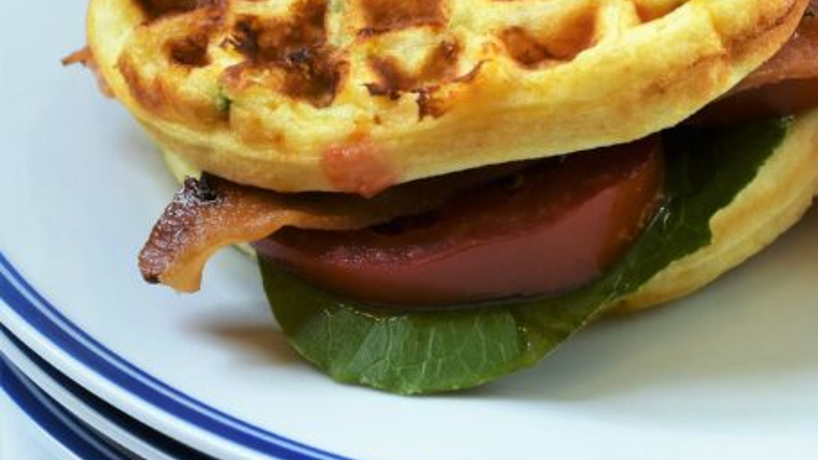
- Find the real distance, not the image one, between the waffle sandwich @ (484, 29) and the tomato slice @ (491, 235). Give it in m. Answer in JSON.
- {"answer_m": 0.029}
